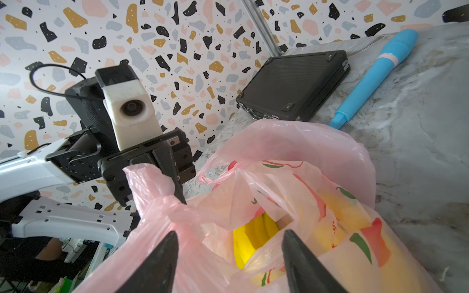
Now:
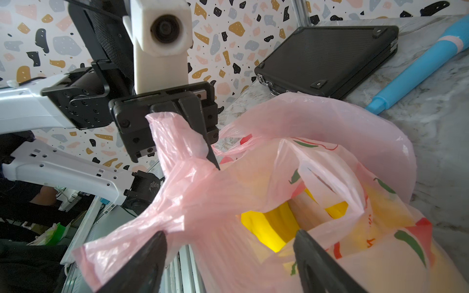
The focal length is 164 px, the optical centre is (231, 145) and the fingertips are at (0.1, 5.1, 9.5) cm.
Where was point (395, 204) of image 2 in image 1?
[356, 209]
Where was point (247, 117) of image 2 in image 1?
[228, 146]
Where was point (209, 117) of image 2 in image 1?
[184, 157]
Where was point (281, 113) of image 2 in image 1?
[256, 138]
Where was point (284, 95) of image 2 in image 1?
[256, 123]
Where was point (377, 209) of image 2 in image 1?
[341, 215]
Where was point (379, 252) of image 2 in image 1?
[335, 255]
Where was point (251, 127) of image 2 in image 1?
[234, 154]
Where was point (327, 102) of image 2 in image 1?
[291, 124]
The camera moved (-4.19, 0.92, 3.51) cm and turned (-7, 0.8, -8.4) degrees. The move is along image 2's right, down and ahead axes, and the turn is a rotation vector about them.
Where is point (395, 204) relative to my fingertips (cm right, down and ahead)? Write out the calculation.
Match in image 1: (356, 209)
Lens distortion: small
Without the rotation = (356, 209) rotated by (7, -0.8, 8.4) degrees = (338, 203)
Parallax in x = 338 - 395 = -57 px
Pixels from centre = 338 - 231 = 107 px
Depth = (focal length × move right - pixels from centre × move ahead) / parallax = (164 × (-4.19) - 107 × 3.51) / (-57) = (-687.16 - 375.57) / (-57) = -1062.73 / (-57) = 18.6 cm
Right of the camera ≈ 18.7 cm
Down from the camera ≈ 6.3 cm
Offset = (right, down, depth) - fingertips = (18.7, 6.3, 18.6) - (0.1, 5.1, 9.5) = (18.6, 1.2, 9.1) cm
Would the fingertips close on that exact spot? no
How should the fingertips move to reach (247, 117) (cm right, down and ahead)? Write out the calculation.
Match in image 1: (228, 146)
Lens distortion: small
Without the rotation = (228, 146) rotated by (7, -0.8, 8.4) degrees = (227, 125)
Parallax in x = 227 - 247 = -20 px
Pixels from centre = 227 - 231 = -4 px
Depth = (focal length × move right - pixels from centre × move ahead) / parallax = (164 × (-4.19) - (-4) × 3.51) / (-20) = (-687.16 - (-14.04)) / (-20) = -673.12 / (-20) = 33.7 cm
Right of the camera ≈ 3.3 cm
Down from the camera ≈ -5.3 cm
Offset = (right, down, depth) - fingertips = (3.3, -5.3, 33.7) - (0.1, 5.1, 9.5) = (3.2, -10.4, 24.2) cm
Would the fingertips close on that exact spot? no
